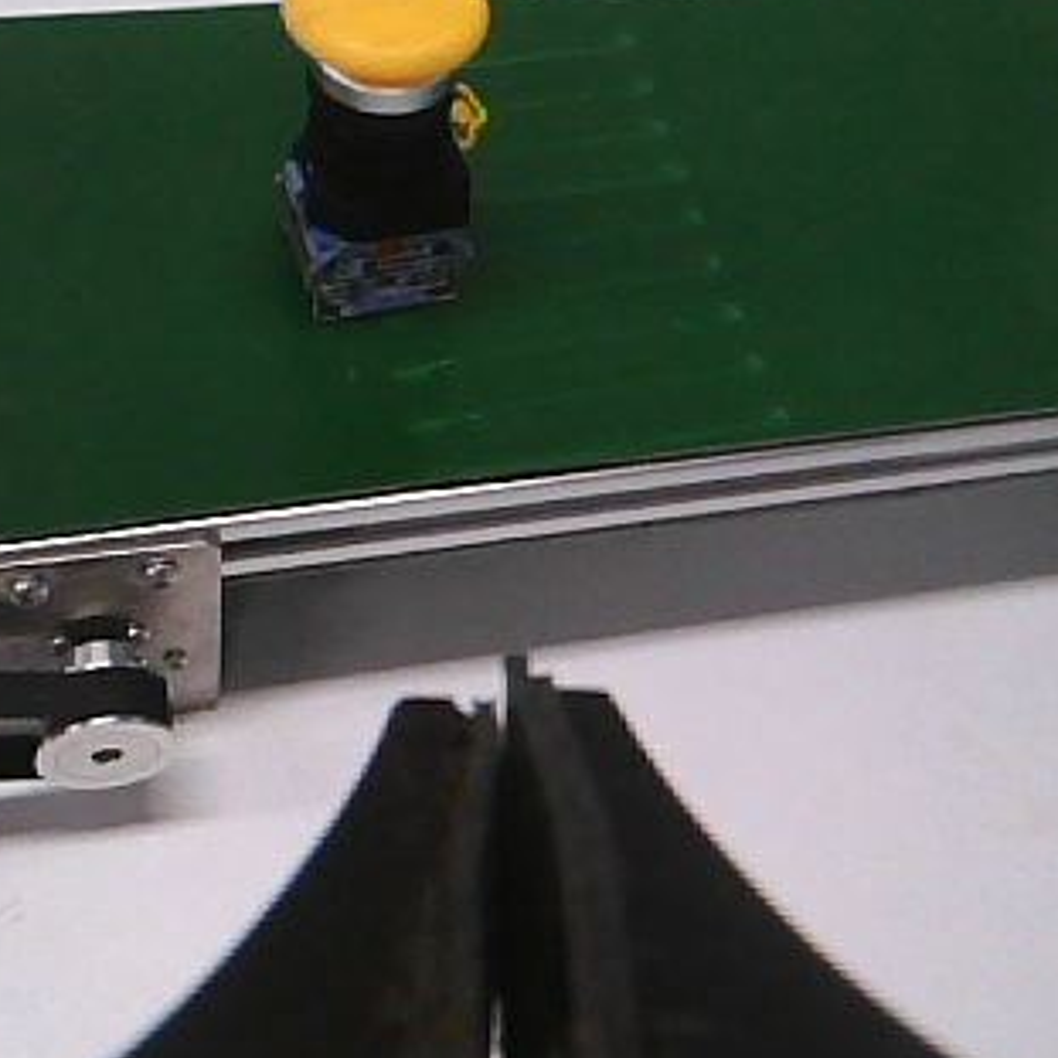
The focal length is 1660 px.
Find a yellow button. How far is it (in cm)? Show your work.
Position in the image: (379, 5)
Endpoints: (284, 10), (488, 10)
Apparent span = 488 - 284 = 204 px
Actual span ~ 3.8 cm
Distance from the camera = focal length * actual span / apparent span = 1660 * 3.8 / 204 = 30.9 cm
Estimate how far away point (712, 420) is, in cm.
35.0
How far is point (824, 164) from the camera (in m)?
0.401
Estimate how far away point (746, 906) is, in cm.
8.8
